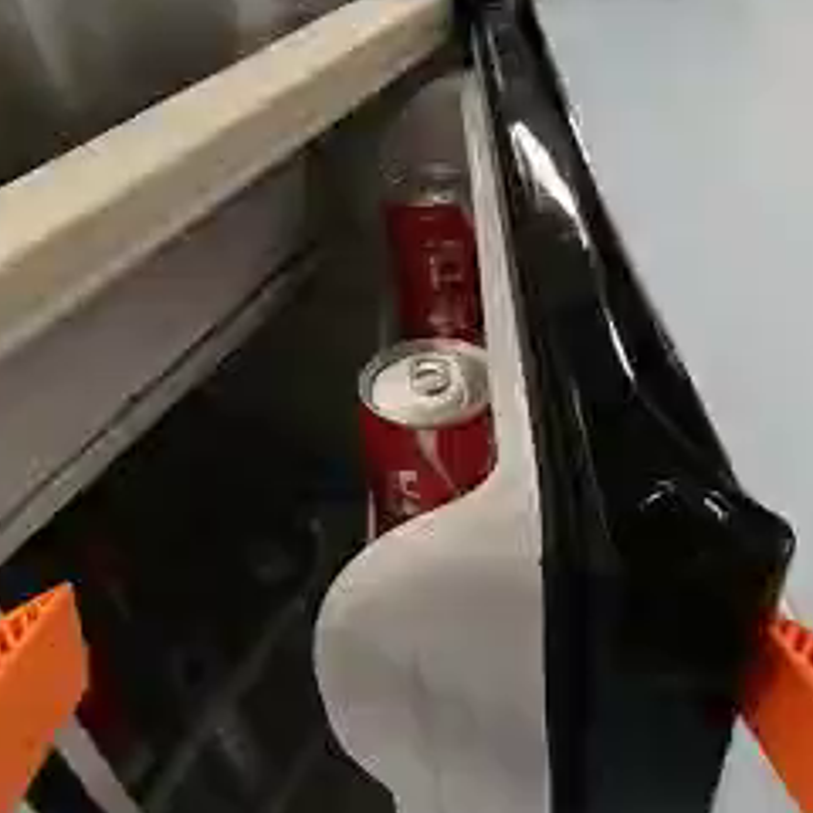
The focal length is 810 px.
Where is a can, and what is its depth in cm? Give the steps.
Pixel: (428, 201)
Endpoints: (423, 167), (443, 336)
Apparent span = √((443 - 423)² + (336 - 167)²) = 170 px
Real span ≈ 11.6 cm
Depth = focal length × real span / apparent span = 810 × 11.6 / 170 = 55.3 cm
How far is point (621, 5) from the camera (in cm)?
342.1
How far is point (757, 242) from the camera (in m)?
1.794
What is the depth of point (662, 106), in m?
2.484
